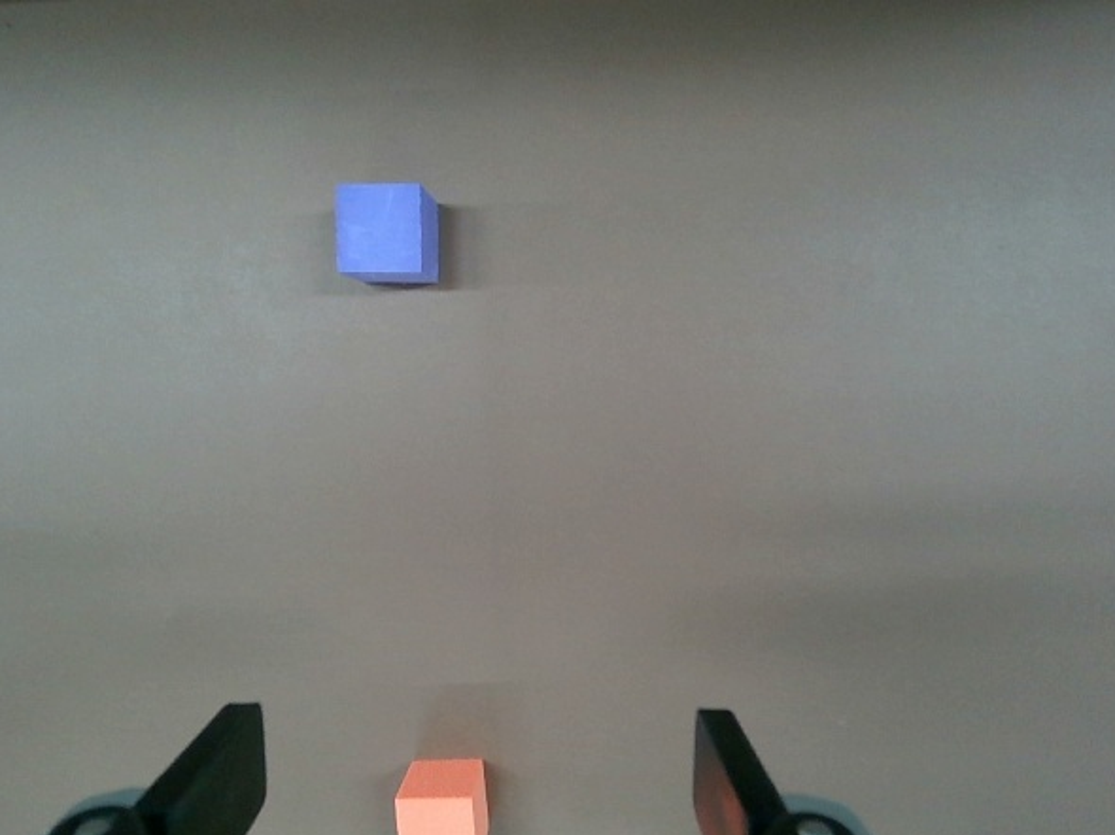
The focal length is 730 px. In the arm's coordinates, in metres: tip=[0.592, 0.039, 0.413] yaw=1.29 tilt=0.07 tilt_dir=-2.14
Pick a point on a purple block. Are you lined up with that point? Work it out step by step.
Purple block: at (384, 235)
Where the gripper would land: (552, 482)
Error right in the picture ≈ -0.111 m
Error up in the picture ≈ 0.179 m
Picture right, in the arm's axes = (cos(yaw), sin(yaw)) = (cos(1.29), sin(1.29)) = (0.277, 0.961)
Picture up, in the arm's axes = (-sin(yaw), cos(yaw)) = (-0.961, 0.277)
Move = error right × picture right + error up × picture up = -0.111 × (0.277, 0.961) + 0.179 × (-0.961, 0.277) = (-0.203, -0.057) m
Target = tip + move = (0.592, 0.039) + (-0.203, -0.057) = (0.389, -0.018) m
Length of the move = √((-0.203)² + (-0.057)²) = 0.211 m
Lined up (within 0.02 m)? 0.211 ≥ 0.02, so no
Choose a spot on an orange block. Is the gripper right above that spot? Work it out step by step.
Orange block: at (441, 817)
Where the gripper would land: (552, 482)
Error right in the picture ≈ -0.085 m
Error up in the picture ≈ -0.249 m
Picture right, in the arm's axes = (cos(yaw), sin(yaw)) = (cos(1.29), sin(1.29)) = (0.277, 0.961)
Picture up, in the arm's axes = (-sin(yaw), cos(yaw)) = (-0.961, 0.277)
Move = error right × picture right + error up × picture up = -0.085 × (0.277, 0.961) + (-0.249) × (-0.961, 0.277) = (0.216, -0.151) m
Target = tip + move = (0.592, 0.039) + (0.216, -0.151) = (0.808, -0.112) m
Length of the move = √(0.216² + (-0.151)²) = 0.264 m
Lined up (within 0.02 m)? 0.264 ≥ 0.02, so no
